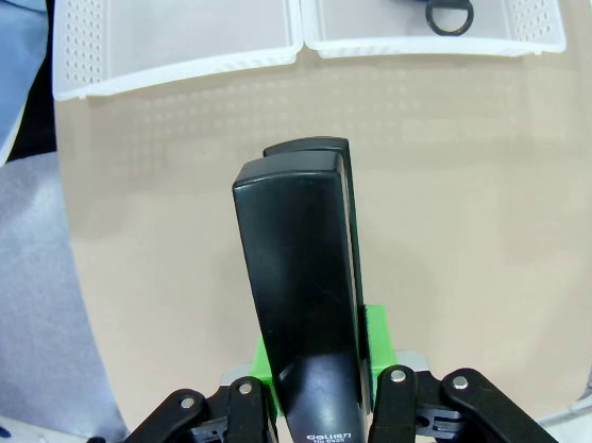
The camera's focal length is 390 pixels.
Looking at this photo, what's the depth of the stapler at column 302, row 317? About 10.5 cm from the camera.
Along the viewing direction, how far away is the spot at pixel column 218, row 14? 31.9 cm, roughly.
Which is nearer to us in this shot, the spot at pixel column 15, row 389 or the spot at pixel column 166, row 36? The closer one is the spot at pixel column 166, row 36.
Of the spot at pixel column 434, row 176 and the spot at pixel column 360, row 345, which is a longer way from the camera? That would be the spot at pixel column 434, row 176.
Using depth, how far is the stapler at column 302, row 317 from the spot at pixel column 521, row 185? Straight line: 31.9 cm.
